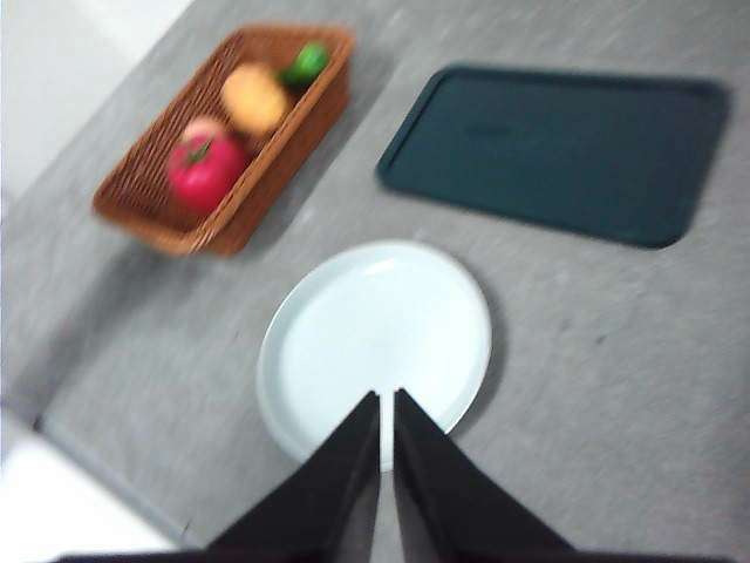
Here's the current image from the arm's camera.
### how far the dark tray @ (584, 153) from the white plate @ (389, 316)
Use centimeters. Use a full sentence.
The segment joining the dark tray @ (584, 153) and the white plate @ (389, 316) has a length of 20.5 cm.

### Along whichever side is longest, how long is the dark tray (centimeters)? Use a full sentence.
In real life, the dark tray is about 26.6 cm long.

